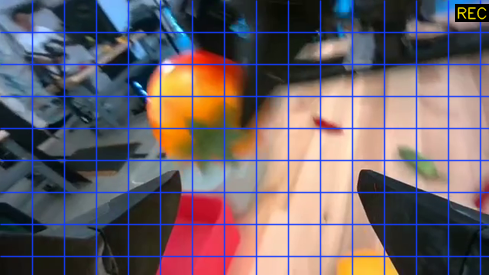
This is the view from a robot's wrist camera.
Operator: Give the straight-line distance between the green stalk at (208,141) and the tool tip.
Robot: Around 4.9 centimetres, I'd say.
